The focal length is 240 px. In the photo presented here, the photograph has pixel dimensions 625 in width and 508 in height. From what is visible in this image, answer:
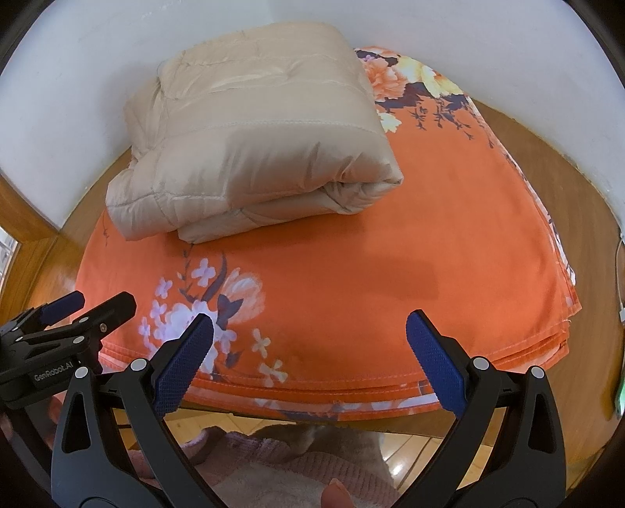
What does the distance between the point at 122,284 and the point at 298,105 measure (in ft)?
0.895

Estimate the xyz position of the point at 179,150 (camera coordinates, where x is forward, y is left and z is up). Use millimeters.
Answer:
(142, 92, 73)

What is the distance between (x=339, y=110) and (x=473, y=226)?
0.144 meters

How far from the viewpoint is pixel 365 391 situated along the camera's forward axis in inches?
5.36

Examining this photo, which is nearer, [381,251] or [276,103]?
[276,103]

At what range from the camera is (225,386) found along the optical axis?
0.157m

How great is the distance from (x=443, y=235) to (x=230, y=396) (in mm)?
210

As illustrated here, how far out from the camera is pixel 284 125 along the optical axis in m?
0.130

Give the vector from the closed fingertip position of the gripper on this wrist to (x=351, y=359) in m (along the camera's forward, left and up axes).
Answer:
(0.018, -0.028, -0.035)

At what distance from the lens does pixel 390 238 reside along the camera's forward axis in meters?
0.179

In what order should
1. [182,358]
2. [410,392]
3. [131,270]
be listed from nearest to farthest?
[182,358] → [410,392] → [131,270]

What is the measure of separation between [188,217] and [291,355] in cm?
12.8

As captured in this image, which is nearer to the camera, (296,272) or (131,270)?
(296,272)

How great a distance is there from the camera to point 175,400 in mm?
70

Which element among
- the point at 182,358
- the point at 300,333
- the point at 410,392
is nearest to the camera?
the point at 182,358

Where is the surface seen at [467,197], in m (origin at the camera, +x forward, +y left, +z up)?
(0.180, -0.147, 0.051)

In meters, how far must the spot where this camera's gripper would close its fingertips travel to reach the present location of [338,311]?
0.040

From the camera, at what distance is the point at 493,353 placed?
121 millimetres

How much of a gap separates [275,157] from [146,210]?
113mm

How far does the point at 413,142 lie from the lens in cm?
22.1

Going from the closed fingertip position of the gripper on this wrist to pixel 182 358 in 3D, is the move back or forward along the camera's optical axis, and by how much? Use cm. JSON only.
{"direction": "back", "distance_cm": 4.9}

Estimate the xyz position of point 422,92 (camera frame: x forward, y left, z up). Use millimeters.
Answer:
(261, -167, 233)

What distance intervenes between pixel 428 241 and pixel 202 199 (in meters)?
0.171

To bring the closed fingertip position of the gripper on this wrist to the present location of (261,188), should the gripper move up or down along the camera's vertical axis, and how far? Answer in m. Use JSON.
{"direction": "up", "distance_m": 0.079}

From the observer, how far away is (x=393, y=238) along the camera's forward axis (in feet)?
0.585

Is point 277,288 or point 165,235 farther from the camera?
point 165,235

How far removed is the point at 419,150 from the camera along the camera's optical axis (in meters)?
0.216
